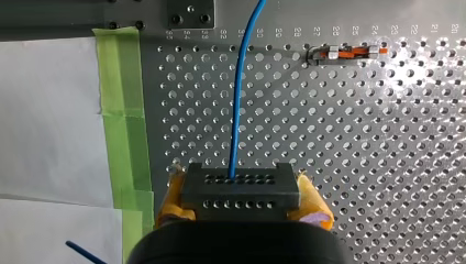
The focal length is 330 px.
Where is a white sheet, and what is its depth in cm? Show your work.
Location: (54, 164)
Edge pixels: (56, 40), (56, 200)
Apparent size = 200 - 40 = 160 px
Physical size ≈ 19.9 cm
Depth = focal length * physical size / apparent size = 330 * 19.9 / 160 = 41.0 cm
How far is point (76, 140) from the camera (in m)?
0.40
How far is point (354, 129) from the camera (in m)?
0.37
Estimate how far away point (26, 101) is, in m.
0.40
